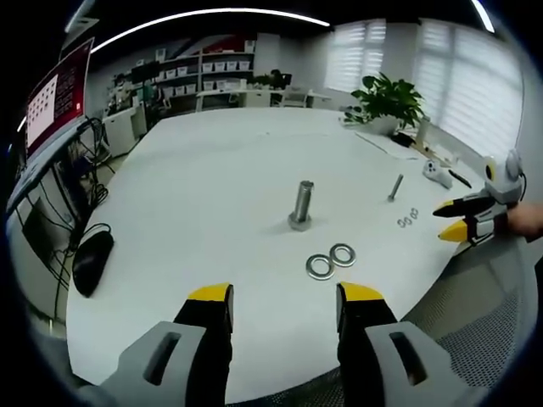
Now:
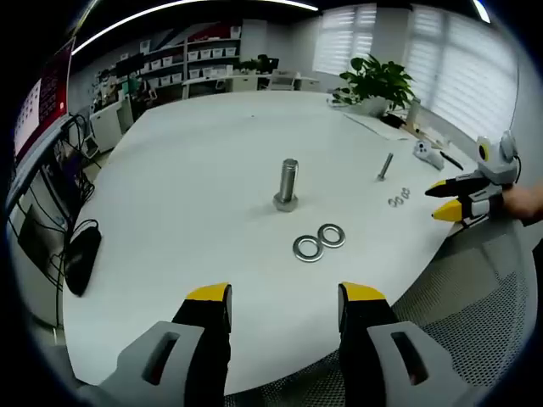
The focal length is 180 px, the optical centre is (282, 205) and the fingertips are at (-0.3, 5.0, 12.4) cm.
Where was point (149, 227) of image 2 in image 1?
[162, 236]
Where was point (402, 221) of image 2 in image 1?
[410, 242]
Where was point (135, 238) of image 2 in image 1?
[147, 245]
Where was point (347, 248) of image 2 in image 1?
[357, 267]
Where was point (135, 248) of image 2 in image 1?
[146, 254]
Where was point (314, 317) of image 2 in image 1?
[319, 330]
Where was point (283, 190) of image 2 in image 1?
[298, 210]
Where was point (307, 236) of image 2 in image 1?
[319, 255]
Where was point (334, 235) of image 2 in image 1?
[345, 254]
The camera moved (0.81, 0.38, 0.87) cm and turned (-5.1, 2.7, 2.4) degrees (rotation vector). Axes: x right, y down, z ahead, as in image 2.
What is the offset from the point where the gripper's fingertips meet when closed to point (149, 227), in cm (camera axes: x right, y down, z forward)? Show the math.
Same point in image 1: (162, 236)
Lens distortion: too large to triangulate
Depth by eye ≈ 20.0 cm
Right of the camera ≈ -18.6 cm
Down from the camera ≈ 3.0 cm
Offset = (right, down, depth) − fingertips = (-18.6, 3.0, 20.0) − (-0.3, 5.0, 12.4) = (-18.3, -2.0, 7.6) cm
Between the fingers? no
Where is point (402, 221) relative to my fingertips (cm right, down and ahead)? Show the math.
Same point in image 1: (410, 242)
Lens distortion: too large to triangulate
Depth by eye ≈ 25.0 cm
Right of the camera ≈ 19.9 cm
Down from the camera ≈ 2.6 cm
Offset = (right, down, depth) − fingertips = (19.9, 2.6, 25.0) − (-0.3, 5.0, 12.4) = (20.2, -2.4, 12.6) cm
Between the fingers? no
